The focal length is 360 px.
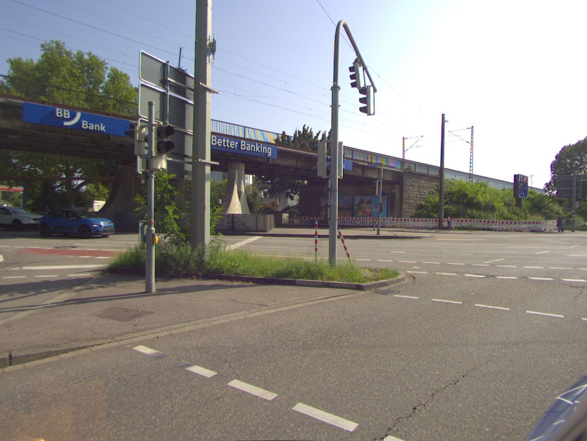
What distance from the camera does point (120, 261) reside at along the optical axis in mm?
9060

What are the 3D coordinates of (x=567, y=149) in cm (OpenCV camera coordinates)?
(4009, -1010, 5537)

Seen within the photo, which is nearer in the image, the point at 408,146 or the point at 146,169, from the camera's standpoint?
the point at 146,169

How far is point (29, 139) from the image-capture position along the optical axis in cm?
2071

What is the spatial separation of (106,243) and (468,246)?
627 inches

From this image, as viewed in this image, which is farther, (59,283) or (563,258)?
(563,258)

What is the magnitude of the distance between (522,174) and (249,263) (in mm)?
47554

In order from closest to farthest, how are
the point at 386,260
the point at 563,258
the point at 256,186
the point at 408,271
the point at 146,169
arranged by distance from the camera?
the point at 146,169 → the point at 408,271 → the point at 386,260 → the point at 563,258 → the point at 256,186

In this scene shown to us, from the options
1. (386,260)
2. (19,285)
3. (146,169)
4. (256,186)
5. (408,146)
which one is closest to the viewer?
(146,169)

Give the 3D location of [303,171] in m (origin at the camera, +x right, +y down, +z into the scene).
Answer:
(0.93, -4.78, 36.68)

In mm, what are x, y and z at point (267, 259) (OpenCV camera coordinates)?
(-625, 892, 8730)

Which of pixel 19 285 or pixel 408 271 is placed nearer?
pixel 19 285

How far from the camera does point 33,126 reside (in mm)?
18048

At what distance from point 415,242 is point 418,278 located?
9.72 metres

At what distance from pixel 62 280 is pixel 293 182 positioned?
1908 inches

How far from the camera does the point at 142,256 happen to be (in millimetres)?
9065

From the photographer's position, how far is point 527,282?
8271mm

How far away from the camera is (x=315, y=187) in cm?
4274

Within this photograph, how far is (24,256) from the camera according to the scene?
1136cm

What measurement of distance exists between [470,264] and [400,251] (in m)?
3.53

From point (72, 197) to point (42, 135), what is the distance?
117 feet

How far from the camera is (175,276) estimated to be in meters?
8.31

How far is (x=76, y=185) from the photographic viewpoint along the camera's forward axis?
172ft
